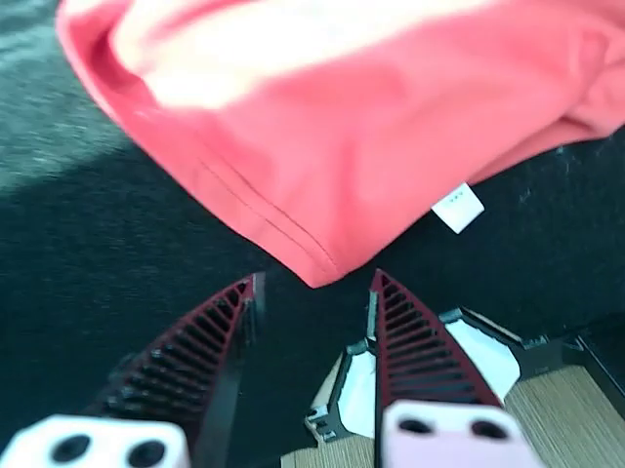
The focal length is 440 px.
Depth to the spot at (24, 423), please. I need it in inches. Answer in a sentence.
The estimated depth of the spot at (24, 423) from the camera is 10.1 inches.

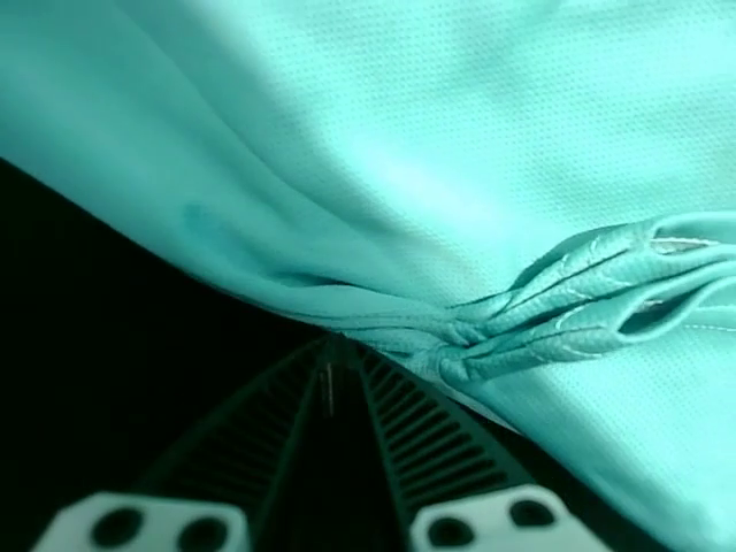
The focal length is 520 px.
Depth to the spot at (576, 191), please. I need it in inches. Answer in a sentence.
The estimated depth of the spot at (576, 191) from the camera is 5.0 inches.

